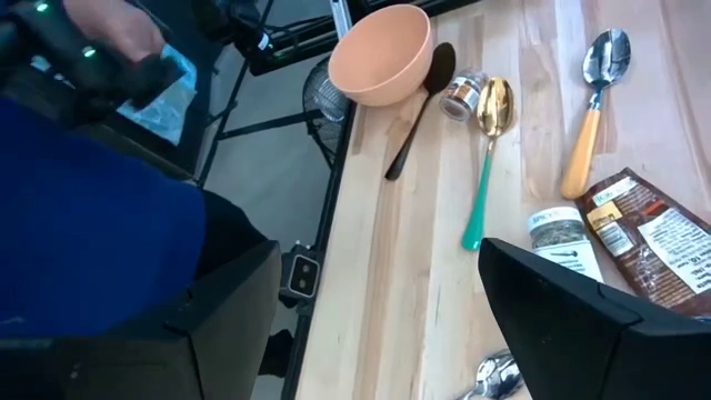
how wide would u say the spice jar at x=458, y=101 is
Roughly is fine. Spell it out. Answer: Thirty-nine millimetres.
From where this photo was taken, how far away is the spice jar at x=458, y=101? Roughly is fine. Spell it out. Answer: Four hundred nineteen millimetres.
Please identify which of the black spoon and the handle at x=573, y=185 is nearest the camera. Answer: The handle.
The spice jar at x=458, y=101, length end to end? Roughly is fine. Spell it out. Answer: Sixty-one millimetres.
